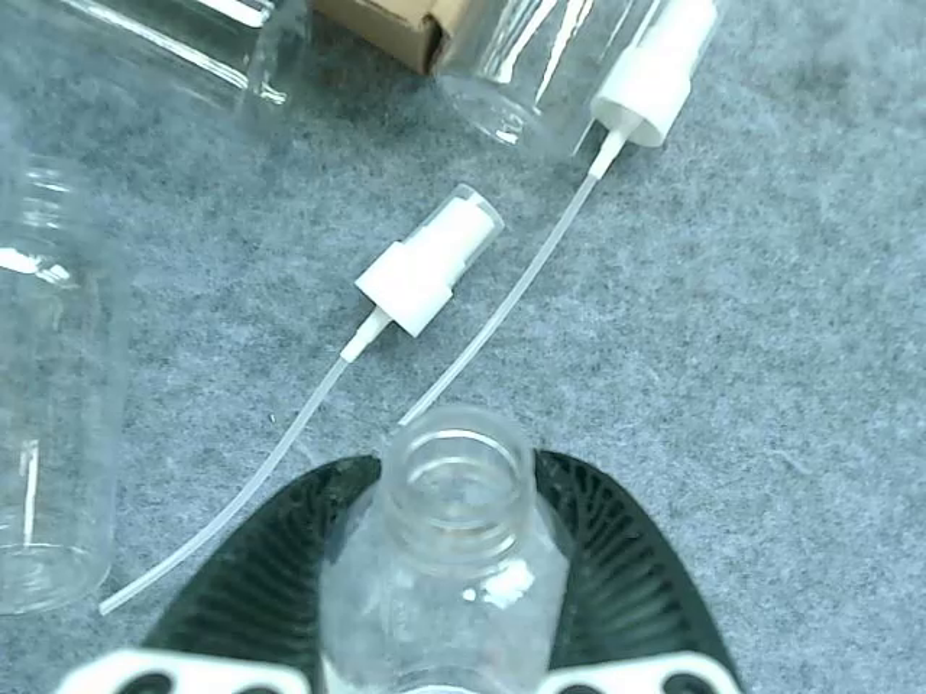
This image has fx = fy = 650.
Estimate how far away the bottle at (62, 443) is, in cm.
19.0
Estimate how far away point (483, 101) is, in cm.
18.2
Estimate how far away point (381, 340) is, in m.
0.193
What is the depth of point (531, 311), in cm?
19.7
